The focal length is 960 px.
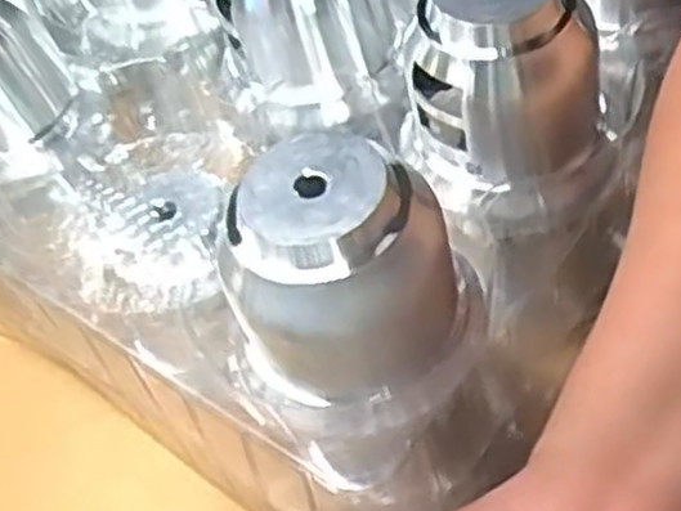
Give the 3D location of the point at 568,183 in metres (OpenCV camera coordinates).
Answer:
(0.090, -0.028, 0.368)

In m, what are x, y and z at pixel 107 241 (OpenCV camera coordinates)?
(-0.096, -0.006, 0.413)

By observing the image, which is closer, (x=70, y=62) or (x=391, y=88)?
(x=391, y=88)

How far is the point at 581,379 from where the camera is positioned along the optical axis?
0.295 meters

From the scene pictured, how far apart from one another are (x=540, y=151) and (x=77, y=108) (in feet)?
0.743

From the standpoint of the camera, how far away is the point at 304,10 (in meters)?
0.388

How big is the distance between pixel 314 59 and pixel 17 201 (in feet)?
0.496

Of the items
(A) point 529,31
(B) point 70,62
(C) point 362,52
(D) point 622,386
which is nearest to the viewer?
(D) point 622,386

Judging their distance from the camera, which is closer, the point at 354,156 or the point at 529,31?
the point at 354,156

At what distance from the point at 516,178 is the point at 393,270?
95mm

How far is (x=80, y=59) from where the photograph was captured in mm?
492

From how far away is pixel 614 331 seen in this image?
11.55 inches

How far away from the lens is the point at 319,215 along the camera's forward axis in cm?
28.7

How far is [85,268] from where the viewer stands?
40.9 centimetres

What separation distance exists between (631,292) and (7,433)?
0.983ft

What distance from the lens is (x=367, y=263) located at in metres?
0.285

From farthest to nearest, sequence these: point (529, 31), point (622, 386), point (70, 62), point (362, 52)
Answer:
point (70, 62)
point (362, 52)
point (529, 31)
point (622, 386)

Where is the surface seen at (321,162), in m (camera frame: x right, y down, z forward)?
(-0.006, -0.029, 0.298)

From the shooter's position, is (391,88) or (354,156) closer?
(354,156)

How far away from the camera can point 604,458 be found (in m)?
0.281

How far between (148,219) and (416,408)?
0.497ft

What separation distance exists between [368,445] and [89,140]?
22.4cm

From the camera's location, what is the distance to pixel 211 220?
0.403 m
